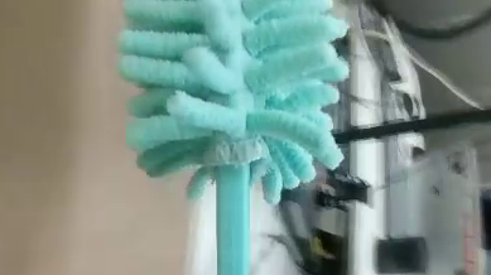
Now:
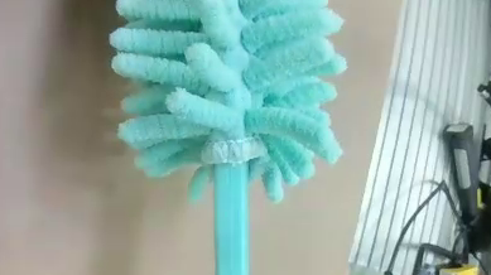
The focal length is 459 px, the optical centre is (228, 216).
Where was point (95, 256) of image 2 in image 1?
out of view
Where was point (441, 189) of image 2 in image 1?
[278, 242]
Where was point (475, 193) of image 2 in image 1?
[313, 241]
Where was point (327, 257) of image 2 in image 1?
out of view
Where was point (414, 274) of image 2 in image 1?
out of view
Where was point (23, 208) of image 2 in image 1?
out of view
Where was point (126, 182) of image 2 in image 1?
out of view
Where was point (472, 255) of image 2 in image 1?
out of view
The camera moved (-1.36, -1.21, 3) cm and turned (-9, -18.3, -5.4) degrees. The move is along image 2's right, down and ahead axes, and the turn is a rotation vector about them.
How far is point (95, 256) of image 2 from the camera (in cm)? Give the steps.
Same point in image 1: out of view, so can't triangulate
Depth by eye ≈ 22.5 cm
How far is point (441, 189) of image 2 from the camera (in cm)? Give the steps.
Same point in image 1: (278, 242)
Lens distortion: too large to triangulate
Depth by eye ≈ 69.2 cm
